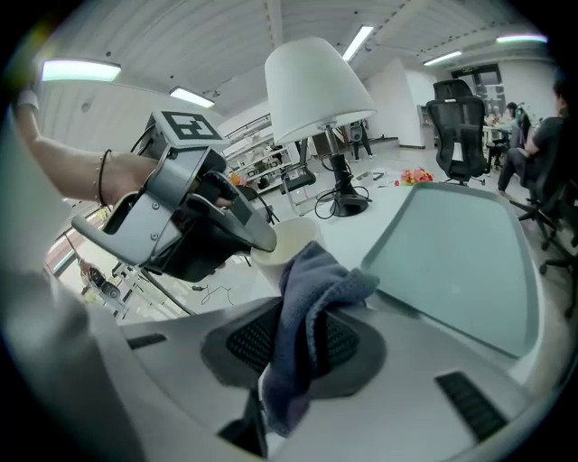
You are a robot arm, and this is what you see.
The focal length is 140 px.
Measured from the camera, the blue cloth at (311, 307) is 8.7 centimetres away.
The actual distance between the spot at pixel (236, 124) and the blue cloth at (311, 307) is close to 504.4 centimetres.
In this image, the depth of the spot at pixel (236, 285) is roughly 127.7 centimetres.
The extra depth of the spot at pixel (236, 124) over the spot at pixel (349, 223) is 316.6 centimetres.
